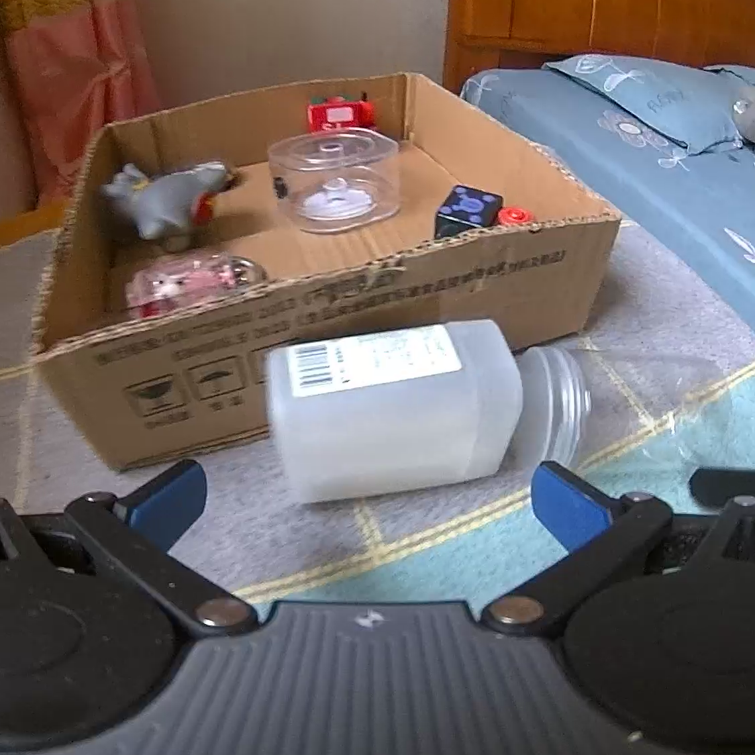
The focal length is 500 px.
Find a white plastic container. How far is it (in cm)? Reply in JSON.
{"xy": [407, 409], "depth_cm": 16.1}
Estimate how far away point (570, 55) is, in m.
1.007
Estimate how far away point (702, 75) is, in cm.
97.3
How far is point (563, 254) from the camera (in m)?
0.203
